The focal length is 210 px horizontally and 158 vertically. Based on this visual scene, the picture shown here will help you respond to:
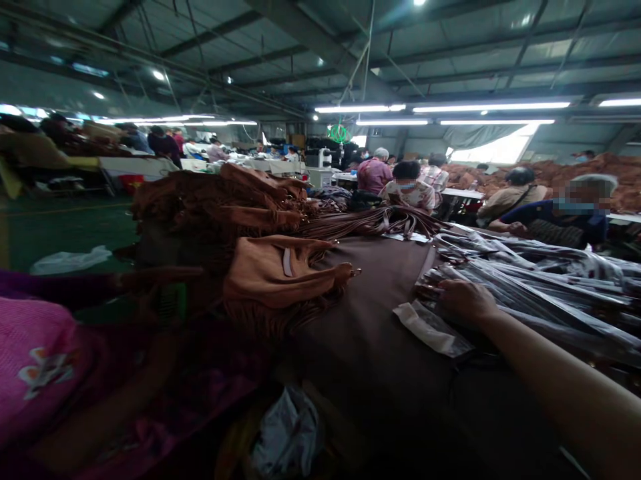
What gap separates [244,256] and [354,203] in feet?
2.730

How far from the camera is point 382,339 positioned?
0.375 metres

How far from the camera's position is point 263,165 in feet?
17.191

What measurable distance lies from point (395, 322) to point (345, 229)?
1.747 ft

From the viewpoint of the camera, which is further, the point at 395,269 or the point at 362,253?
the point at 362,253

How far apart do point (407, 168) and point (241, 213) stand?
122.7 cm

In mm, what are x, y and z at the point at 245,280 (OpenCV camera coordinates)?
(-145, 107, 441)

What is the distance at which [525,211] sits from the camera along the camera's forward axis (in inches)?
43.09

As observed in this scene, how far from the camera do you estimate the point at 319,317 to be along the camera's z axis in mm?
429

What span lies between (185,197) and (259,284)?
773mm

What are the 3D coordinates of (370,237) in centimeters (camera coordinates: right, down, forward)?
(21.1, -1.7, 84.5)

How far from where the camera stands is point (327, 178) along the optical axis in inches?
119.92

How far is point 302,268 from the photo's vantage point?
1.814 ft

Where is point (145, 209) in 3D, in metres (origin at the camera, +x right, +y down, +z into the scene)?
(-0.784, -0.183, 1.075)

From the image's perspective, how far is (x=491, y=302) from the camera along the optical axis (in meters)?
0.340

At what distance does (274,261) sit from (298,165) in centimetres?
611.3

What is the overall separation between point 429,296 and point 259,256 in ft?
1.425

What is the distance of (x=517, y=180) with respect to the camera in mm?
1628

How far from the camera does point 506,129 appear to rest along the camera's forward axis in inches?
244.07
